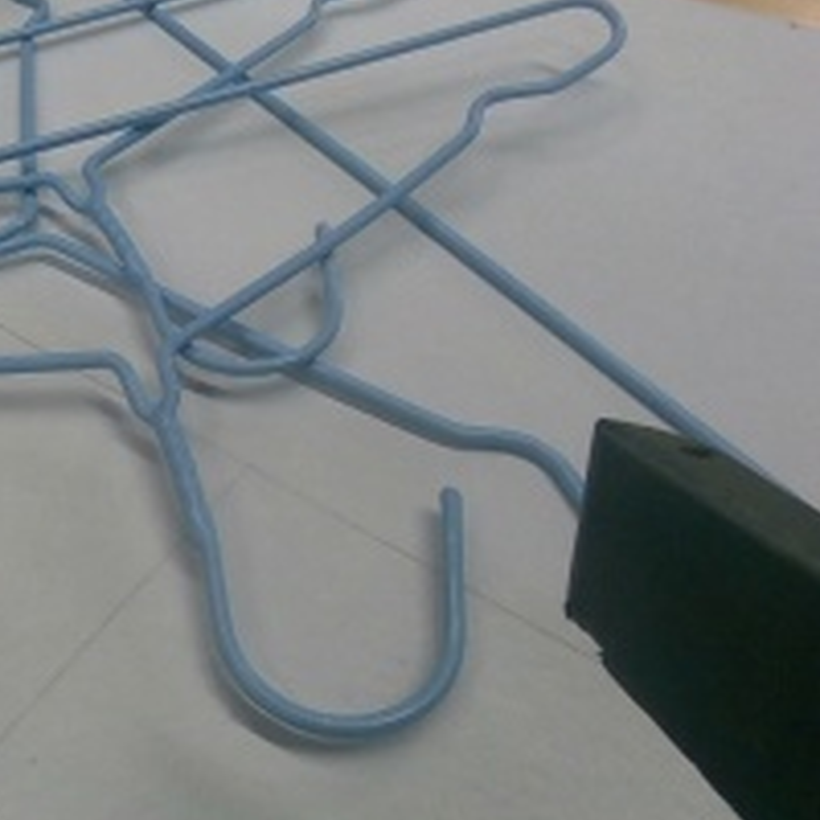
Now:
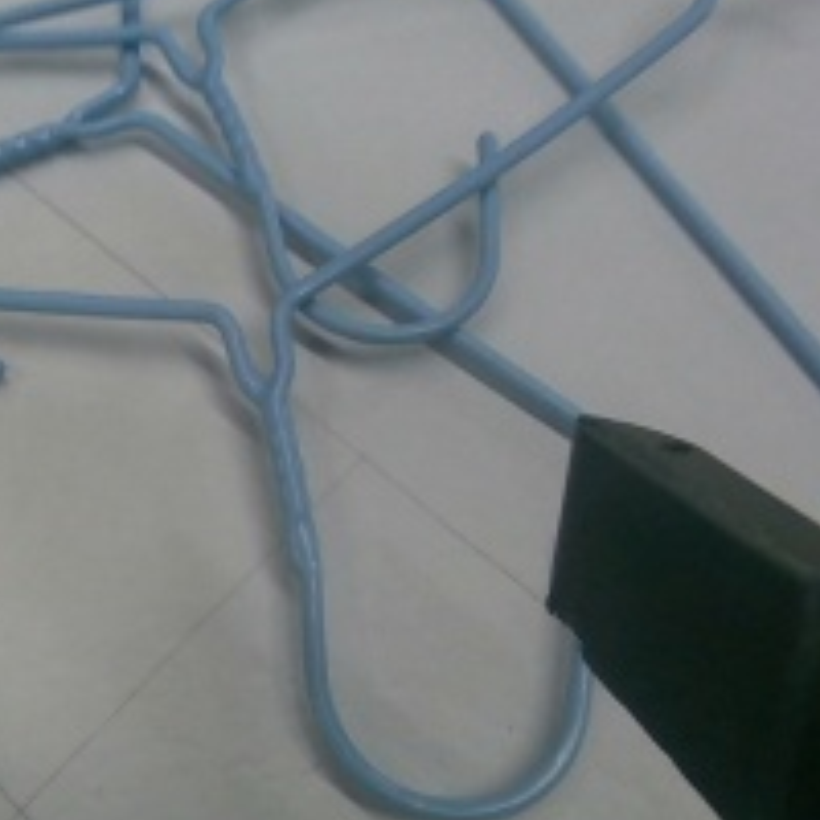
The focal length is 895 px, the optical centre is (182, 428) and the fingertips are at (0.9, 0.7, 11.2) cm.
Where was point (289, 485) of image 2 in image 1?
[183, 478]
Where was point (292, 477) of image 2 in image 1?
[186, 472]
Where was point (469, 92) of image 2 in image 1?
[306, 206]
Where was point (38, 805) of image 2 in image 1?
out of view
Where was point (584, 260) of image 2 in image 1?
[412, 307]
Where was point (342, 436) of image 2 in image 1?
[230, 453]
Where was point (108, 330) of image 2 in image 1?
[20, 390]
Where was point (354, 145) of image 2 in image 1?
[218, 244]
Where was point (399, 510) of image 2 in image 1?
[284, 501]
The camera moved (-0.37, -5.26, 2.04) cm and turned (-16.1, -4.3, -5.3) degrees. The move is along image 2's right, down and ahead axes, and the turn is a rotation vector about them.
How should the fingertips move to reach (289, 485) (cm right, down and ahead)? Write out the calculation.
Match in image 1: (183, 478)
Lens distortion: small
Corrected for the turn = (183, 478) rotated by (16.1, 4.3, 5.3) degrees = (259, 226)
Disparity in y = 226 − 485 = -259 px
Pixels from centre = 226 − 428 = -202 px
Depth = (focal length × move down − pixels from centre × move ahead) ÷ disparity = (895 × (-5.26) − (-202) × 2.04) ÷ (-259) = (-4707.7 − (-412.08)) ÷ (-259) = -4295.62 ÷ (-259) = 16.6 cm
Right of the camera = (x − centre x) × depth ÷ focal length = (289 − 182) × 16.6 ÷ 895 = 2.0 cm
Down from the camera = (y − centre y) × depth ÷ focal length = (485 − 428) × 16.6 ÷ 895 = 1.1 cm
Offset = (right, down, depth) − fingertips = (2.0, 1.1, 16.6) − (0.9, 0.7, 11.2) = (1.1, 0.4, 5.4) cm
Would the fingertips close on that exact spot? no
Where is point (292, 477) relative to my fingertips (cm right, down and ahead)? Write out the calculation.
Match in image 1: (186, 472)
Lens distortion: small
Corrected for the turn = (186, 472) rotated by (16.1, 4.3, 5.3) degrees = (262, 220)
Disparity in y = 220 − 477 = -257 px
Pixels from centre = 220 − 428 = -208 px
Depth = (focal length × move down − pixels from centre × move ahead) ÷ disparity = (895 × (-5.26) − (-208) × 2.04) ÷ (-257) = (-4707.7 − (-424.32)) ÷ (-257) = -4283.38 ÷ (-257) = 16.7 cm
Right of the camera = (x − centre x) × depth ÷ focal length = (292 − 182) × 16.7 ÷ 895 = 2.1 cm
Down from the camera = (y − centre y) × depth ÷ focal length = (477 − 428) × 16.7 ÷ 895 = 0.9 cm
Offset = (right, down, depth) − fingertips = (2.1, 0.9, 16.7) − (0.9, 0.7, 11.2) = (1.2, 0.2, 5.5) cm
Would the fingertips close on that exact spot? no
